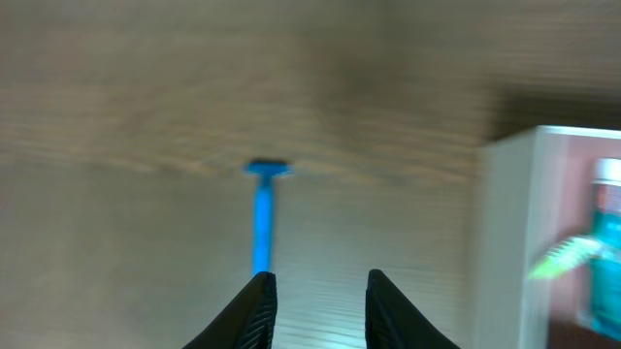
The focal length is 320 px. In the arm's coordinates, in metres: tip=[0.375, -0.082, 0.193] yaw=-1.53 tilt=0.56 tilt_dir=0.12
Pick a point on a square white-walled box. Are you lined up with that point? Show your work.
Square white-walled box: pixel (539, 163)
Spot straight below the gripper: (322, 232)
Gap right in the picture ≈ 0.144 m
Gap up in the picture ≈ 0.053 m
Picture right, in the arm's axes = (cos(yaw), sin(yaw)) = (cos(-1.53), sin(-1.53)) = (0.041, -0.999)
Picture up, in the arm's axes = (-sin(yaw), cos(yaw)) = (0.999, 0.041)
Move = gap right × picture right + gap up × picture up = 0.144 × (0.041, -0.999) + 0.053 × (0.999, 0.041) = (0.059, -0.142) m
New position = tip + move = (0.375, -0.082) + (0.059, -0.142) = (0.434, -0.224) m
Length of the move = √(0.059² + (-0.142)²) = 0.154 m
Lined up (within 0.02 m)? 0.154 ≥ 0.02, so no
